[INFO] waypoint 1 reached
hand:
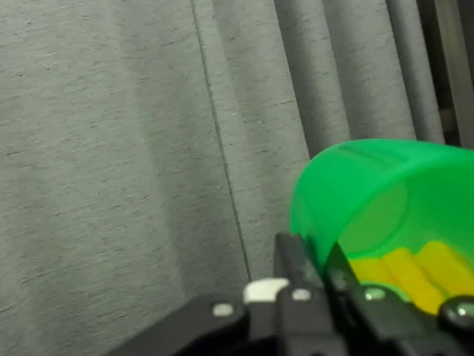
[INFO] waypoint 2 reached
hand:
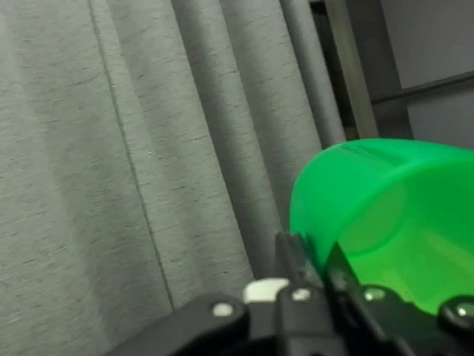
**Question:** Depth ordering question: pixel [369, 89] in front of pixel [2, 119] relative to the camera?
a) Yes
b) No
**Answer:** b

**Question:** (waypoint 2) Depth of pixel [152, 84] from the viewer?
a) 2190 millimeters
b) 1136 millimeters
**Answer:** b

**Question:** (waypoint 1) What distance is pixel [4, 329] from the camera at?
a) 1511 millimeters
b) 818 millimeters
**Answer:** b

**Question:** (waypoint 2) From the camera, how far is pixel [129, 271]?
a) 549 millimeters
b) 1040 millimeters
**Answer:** b

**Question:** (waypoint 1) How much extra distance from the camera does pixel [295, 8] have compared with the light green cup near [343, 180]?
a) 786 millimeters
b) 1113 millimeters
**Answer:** b

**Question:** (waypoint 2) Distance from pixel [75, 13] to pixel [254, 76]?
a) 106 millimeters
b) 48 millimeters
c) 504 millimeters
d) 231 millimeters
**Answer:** c

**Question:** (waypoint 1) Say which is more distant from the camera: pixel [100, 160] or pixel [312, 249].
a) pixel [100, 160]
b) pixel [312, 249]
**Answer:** a

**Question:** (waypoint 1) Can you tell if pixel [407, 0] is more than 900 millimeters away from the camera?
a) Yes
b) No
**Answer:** a

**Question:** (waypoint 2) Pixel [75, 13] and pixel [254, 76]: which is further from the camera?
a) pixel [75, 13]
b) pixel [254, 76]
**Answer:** b

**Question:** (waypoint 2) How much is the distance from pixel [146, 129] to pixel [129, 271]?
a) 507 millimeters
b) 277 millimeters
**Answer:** b

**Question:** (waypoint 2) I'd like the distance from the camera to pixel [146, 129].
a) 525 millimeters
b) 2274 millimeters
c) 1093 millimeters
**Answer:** c

